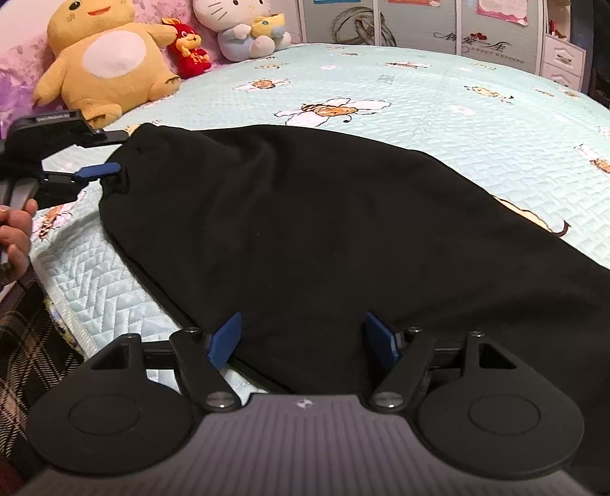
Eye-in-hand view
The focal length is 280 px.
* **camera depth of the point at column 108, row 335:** 16.4cm
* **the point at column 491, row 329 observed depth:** 13.5cm
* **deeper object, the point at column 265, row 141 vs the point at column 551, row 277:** the point at column 265, row 141
